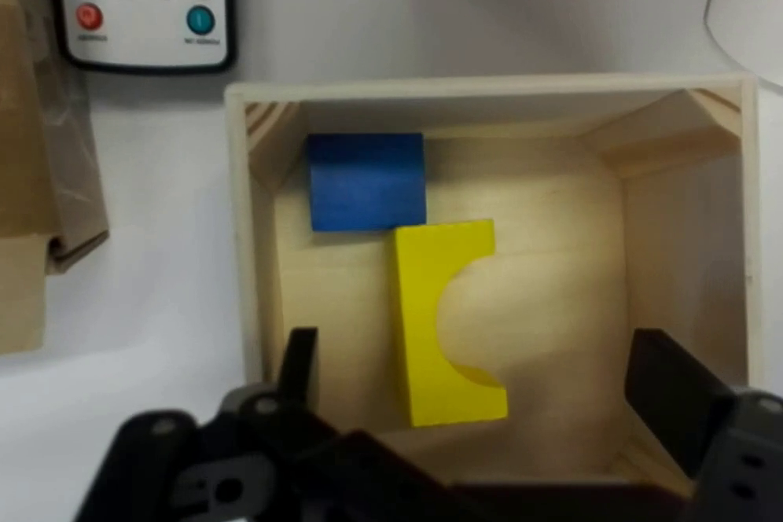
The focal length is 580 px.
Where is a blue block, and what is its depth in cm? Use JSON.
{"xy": [367, 166], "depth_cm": 17.6}
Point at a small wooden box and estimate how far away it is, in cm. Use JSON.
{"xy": [601, 162], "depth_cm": 20.0}
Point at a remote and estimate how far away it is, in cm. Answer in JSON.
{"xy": [123, 36], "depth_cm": 16.4}
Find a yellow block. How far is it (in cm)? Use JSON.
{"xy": [450, 394], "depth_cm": 17.5}
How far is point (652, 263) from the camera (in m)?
0.191
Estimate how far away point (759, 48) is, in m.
0.201
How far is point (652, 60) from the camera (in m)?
0.199
